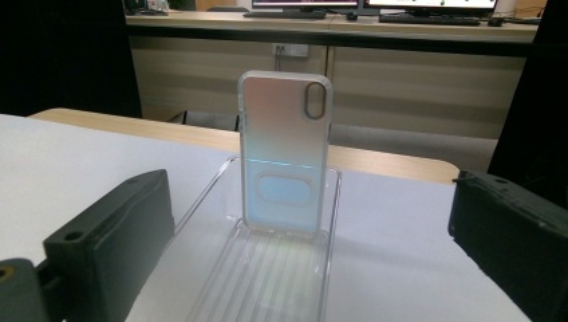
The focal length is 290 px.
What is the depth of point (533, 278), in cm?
6.6
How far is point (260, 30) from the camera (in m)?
1.02
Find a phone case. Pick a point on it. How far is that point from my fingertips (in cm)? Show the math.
Where the fingertips would meet: at (306, 177), depth ≈ 11.2 cm
Phone case: at (284, 98), depth ≈ 22.4 cm
Forward = object depth − fingertip depth = 22.4 − 11.2 = 11.2 cm
Right of the fingertips ≈ -0.8 cm
Down from the fingertips ≈ -5.4 cm
Straight-line distance = √(forward² + right² + down²) = √(11.2² + (-0.8)² + (-5.4)²) = 12.5 cm
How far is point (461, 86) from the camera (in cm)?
129.5
